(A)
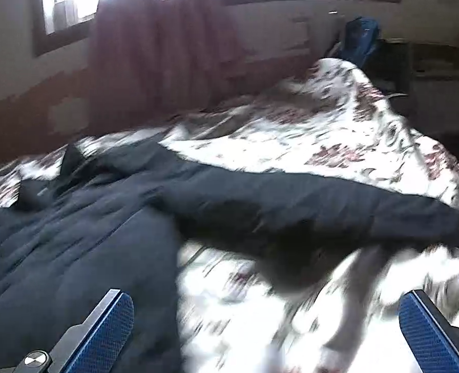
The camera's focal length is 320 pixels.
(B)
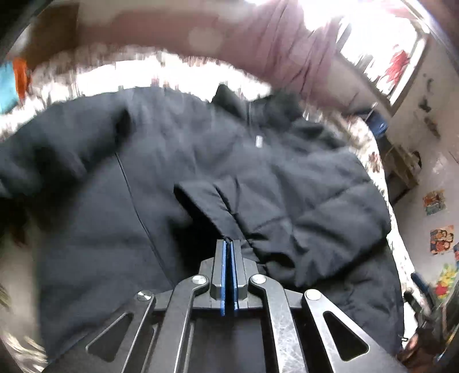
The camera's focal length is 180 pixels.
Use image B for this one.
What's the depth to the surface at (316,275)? The surface at (316,275) sits about 14.5 cm away.
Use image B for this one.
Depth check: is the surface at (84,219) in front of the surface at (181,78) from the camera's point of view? Yes.
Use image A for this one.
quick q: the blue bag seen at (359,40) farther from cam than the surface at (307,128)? Yes.
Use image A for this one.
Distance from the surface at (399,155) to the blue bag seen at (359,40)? 73.5 cm
